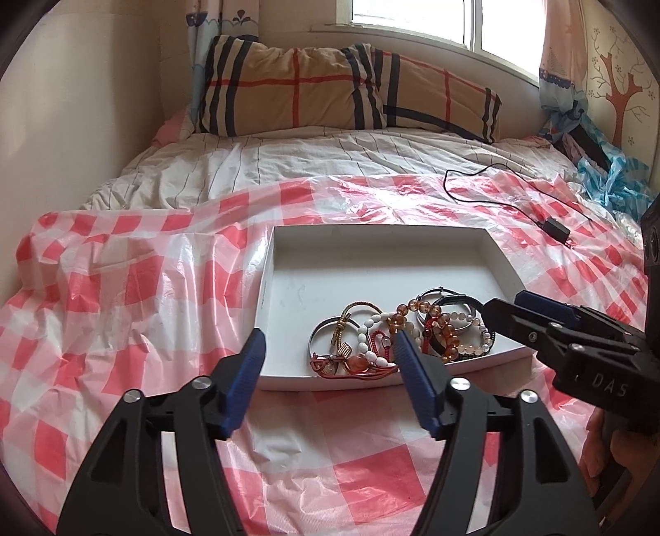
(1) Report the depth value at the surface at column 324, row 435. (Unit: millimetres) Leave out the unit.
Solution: 162
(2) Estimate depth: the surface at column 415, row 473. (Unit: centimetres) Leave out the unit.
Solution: 13.2
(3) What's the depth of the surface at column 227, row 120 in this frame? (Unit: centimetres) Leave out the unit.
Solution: 68.3
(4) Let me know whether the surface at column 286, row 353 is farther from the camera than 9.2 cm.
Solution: yes
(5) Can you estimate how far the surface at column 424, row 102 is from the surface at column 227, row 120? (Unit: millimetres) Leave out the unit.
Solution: 687
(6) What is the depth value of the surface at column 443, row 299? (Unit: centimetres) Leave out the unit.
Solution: 23.7
